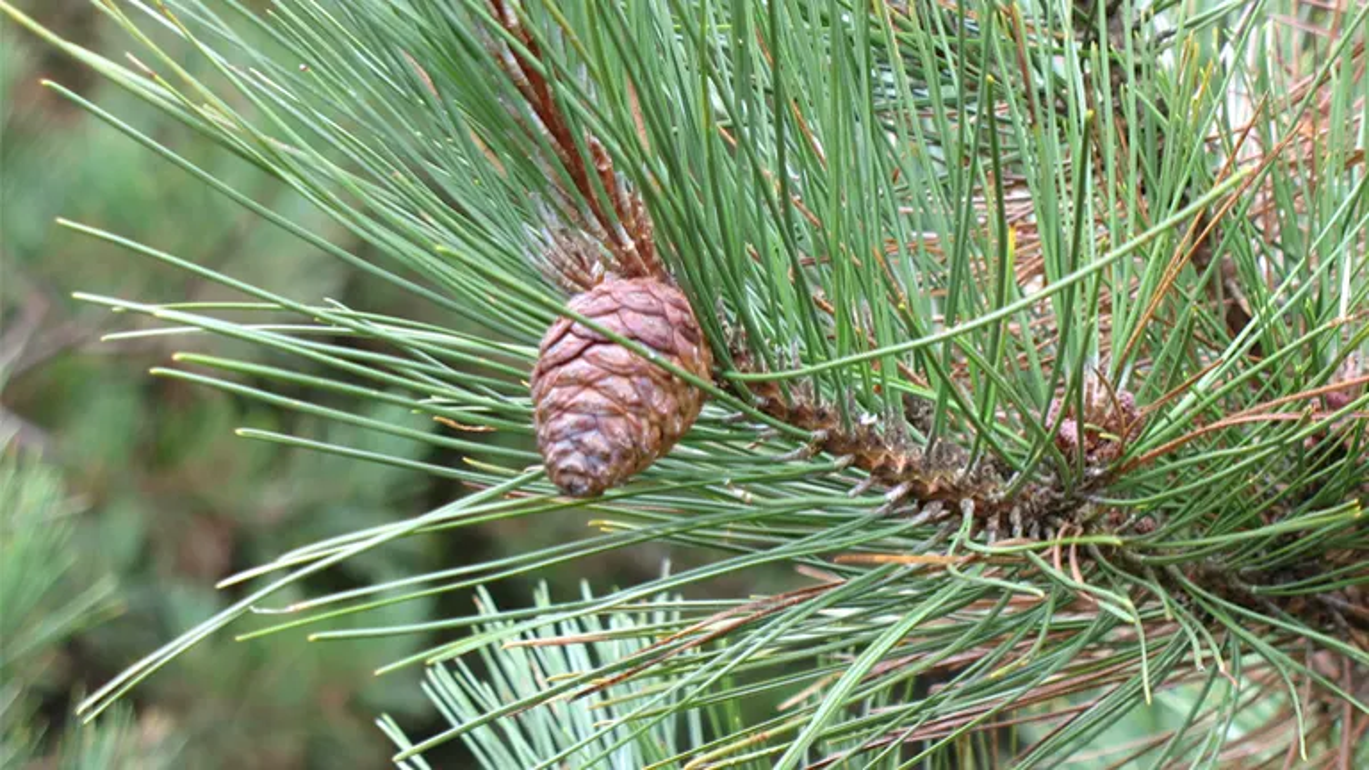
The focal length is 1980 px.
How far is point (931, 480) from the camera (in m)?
0.59
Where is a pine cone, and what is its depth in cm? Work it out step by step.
Pixel: (615, 385)
Edge pixels: (565, 492), (664, 282)
Size in pixels = √((664 − 565)² + (492 − 282)²) = 232 px
Actual size ≈ 6.2 cm
Depth = focal length × actual size / size in pixels = 1980 × 6.2 / 232 = 52.9 cm
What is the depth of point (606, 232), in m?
0.56
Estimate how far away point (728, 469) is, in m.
0.63
